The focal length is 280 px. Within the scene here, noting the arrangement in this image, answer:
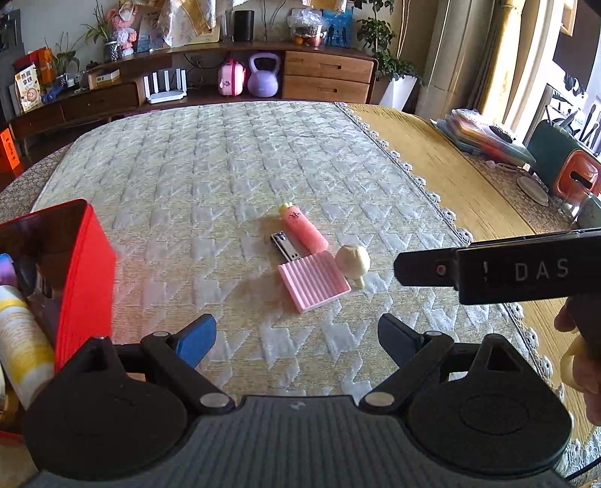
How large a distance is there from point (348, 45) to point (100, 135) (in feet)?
5.585

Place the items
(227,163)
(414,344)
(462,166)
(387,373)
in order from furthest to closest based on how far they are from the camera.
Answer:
(462,166), (227,163), (387,373), (414,344)

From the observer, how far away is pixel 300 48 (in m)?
1.241

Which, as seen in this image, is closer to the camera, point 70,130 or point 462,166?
point 462,166

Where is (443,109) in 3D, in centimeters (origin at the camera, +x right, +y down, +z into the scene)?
(91.9, -88.7, 143.9)

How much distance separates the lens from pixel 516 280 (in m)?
0.085

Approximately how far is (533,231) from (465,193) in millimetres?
132

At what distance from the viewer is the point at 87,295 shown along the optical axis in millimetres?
146

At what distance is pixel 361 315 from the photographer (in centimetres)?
20.6

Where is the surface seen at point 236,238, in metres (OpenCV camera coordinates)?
(-0.055, -0.010, 0.247)

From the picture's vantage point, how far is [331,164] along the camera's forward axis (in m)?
0.351

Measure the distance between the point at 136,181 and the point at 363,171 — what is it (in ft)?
0.936

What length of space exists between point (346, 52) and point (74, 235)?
5.420 ft

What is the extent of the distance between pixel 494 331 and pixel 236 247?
245 millimetres

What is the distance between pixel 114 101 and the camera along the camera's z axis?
4.034 feet

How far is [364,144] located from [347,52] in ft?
4.489

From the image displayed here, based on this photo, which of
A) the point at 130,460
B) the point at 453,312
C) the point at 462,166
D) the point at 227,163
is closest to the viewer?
the point at 130,460

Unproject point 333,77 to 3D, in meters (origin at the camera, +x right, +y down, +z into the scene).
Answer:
(0.201, -0.969, 1.357)

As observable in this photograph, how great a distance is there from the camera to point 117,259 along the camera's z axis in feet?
0.711

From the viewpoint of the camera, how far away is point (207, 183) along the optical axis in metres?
0.299

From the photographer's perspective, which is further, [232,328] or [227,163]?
[227,163]

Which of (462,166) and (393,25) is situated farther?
(393,25)

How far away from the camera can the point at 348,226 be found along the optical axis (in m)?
0.273
